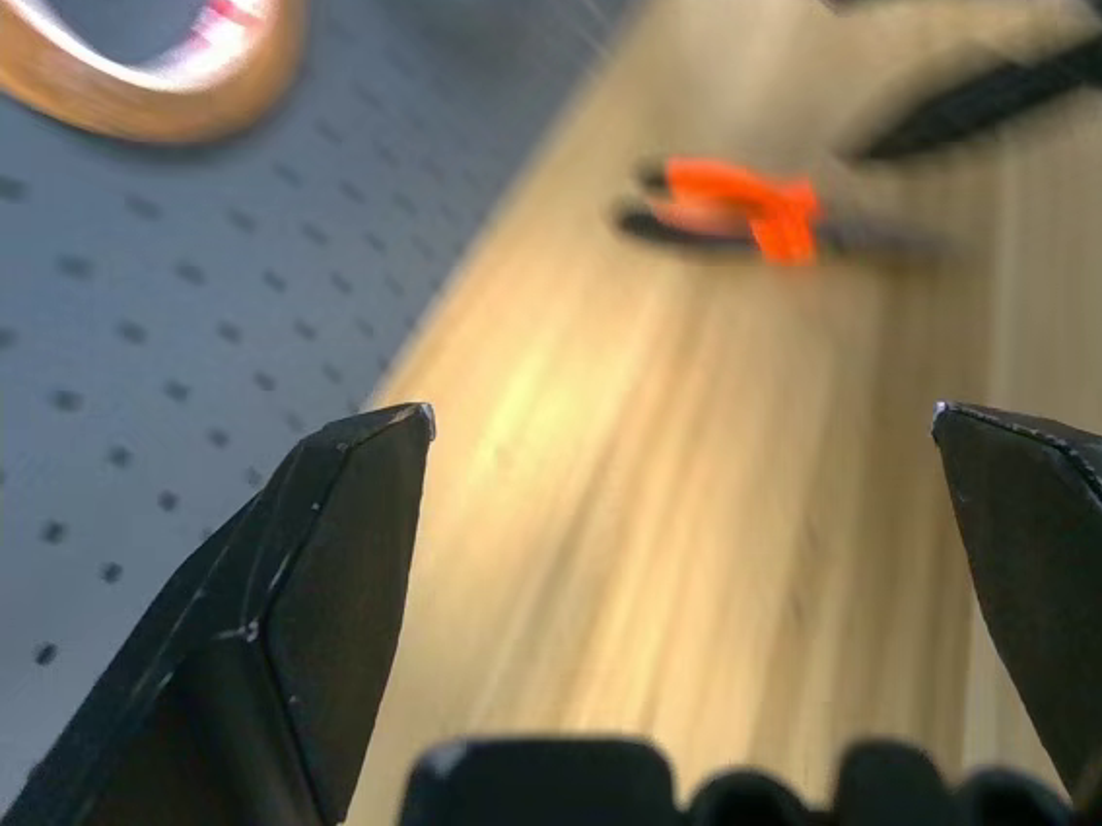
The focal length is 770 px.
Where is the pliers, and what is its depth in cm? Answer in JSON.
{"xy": [702, 203], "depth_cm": 35.8}
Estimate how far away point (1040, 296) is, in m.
0.313
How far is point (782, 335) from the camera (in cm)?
31.2
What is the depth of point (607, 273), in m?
0.340
